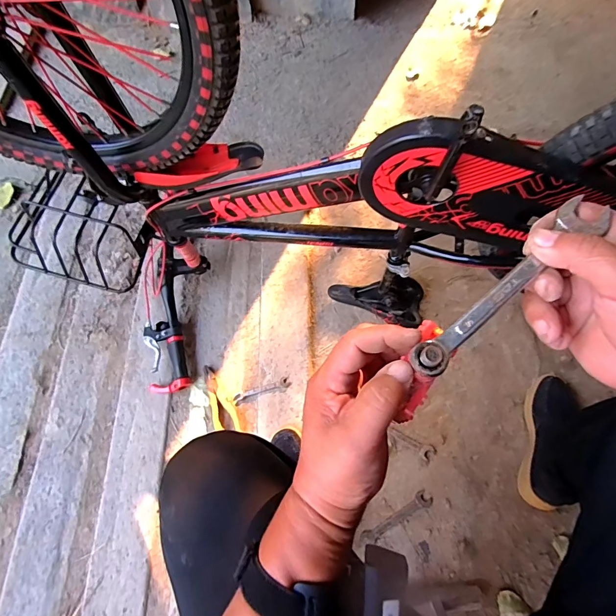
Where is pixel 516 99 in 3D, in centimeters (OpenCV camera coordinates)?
(68.0, -68.0, 123.3)

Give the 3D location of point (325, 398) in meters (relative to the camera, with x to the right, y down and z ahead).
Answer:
(0.012, 0.062, 0.258)

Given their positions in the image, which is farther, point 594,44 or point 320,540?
point 594,44

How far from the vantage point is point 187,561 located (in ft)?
0.948

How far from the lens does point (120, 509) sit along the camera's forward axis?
738mm

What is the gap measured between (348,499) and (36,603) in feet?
2.570

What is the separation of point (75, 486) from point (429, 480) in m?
0.709

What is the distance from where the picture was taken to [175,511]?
0.302m

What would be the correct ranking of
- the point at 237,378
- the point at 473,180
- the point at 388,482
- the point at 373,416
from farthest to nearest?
the point at 237,378 > the point at 388,482 > the point at 473,180 > the point at 373,416

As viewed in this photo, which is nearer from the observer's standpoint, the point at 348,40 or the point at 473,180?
the point at 473,180

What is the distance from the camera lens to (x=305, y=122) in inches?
45.97

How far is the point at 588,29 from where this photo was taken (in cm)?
138.7

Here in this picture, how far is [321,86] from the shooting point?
1.209 m

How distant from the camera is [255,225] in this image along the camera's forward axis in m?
0.698

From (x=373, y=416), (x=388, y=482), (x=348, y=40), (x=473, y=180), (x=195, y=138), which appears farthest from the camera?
(x=348, y=40)

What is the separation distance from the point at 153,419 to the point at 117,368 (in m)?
0.152

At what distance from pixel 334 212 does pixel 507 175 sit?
2.139 ft

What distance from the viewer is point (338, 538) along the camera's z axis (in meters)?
0.250

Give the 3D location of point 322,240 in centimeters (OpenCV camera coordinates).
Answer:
(2.6, -12.3, 68.5)

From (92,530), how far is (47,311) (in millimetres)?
500

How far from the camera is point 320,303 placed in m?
0.932

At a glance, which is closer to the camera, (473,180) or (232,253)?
(473,180)

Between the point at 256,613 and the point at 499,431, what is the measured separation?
724 mm
